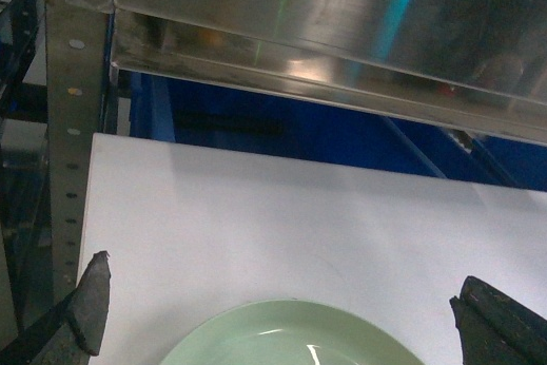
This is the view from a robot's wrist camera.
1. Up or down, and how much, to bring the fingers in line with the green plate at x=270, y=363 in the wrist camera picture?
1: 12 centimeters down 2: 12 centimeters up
1
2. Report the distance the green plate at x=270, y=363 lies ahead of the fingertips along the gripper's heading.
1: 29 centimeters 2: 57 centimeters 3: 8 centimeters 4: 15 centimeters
3
